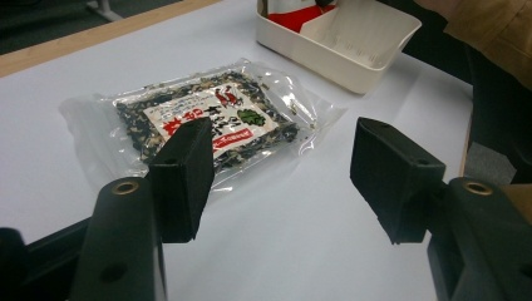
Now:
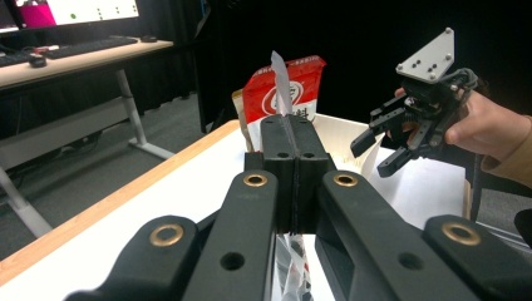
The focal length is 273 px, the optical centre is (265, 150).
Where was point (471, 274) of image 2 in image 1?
on the gripper
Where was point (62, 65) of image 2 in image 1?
out of view
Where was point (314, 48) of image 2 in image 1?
out of view
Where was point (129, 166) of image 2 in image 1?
hidden
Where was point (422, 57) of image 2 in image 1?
out of view
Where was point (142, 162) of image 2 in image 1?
hidden
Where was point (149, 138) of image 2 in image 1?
[114, 6]
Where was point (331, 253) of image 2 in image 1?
on the gripper
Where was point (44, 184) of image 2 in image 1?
out of view
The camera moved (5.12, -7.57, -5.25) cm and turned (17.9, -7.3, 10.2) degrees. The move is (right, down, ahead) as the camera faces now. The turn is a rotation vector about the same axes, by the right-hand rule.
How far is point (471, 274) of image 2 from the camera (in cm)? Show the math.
Same point in image 1: it moves with the camera, so can't triangulate
Depth by eye ≈ 4.8 cm
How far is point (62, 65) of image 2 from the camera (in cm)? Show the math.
Same point in image 1: out of view, so can't triangulate
Depth by eye ≈ 109.3 cm
